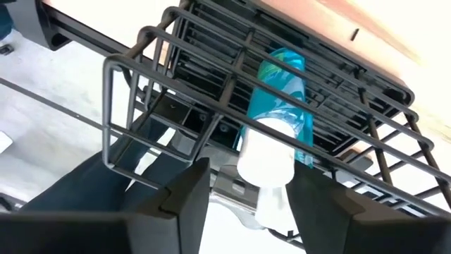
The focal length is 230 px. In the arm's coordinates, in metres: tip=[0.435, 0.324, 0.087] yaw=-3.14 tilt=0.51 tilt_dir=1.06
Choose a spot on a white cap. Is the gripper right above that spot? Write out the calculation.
White cap: pixel (267, 155)
Spot straight below the gripper: (272, 69)
Gap right in the picture ≈ 0.008 m (measured in the arm's xy plane; from this camera angle, the point appears left of the landing spot)
Gap up in the picture ≈ 0.023 m (measured in the arm's xy plane; from this camera angle, the point appears below the landing spot)
Picture right, in the arm's axes = (cos(yaw), sin(yaw)) = (cos(-3.14), sin(-3.14)) = (-1.000, -0.002)
Picture up, in the arm's axes = (-sin(yaw), cos(yaw)) = (0.002, -1.000)
Move = gap right × picture right + gap up × picture up = 0.008 × (-1.000, -0.002) + 0.023 × (0.002, -1.000) = (-0.008, -0.023) m
Goal = tip + move = (0.435, 0.324) + (-0.008, -0.023) = (0.427, 0.301) m
Length of the move = √((-0.008)² + (-0.023)²) = 0.024 m
Lined up (within 0.02 m)? 0.024 ≥ 0.02, so no
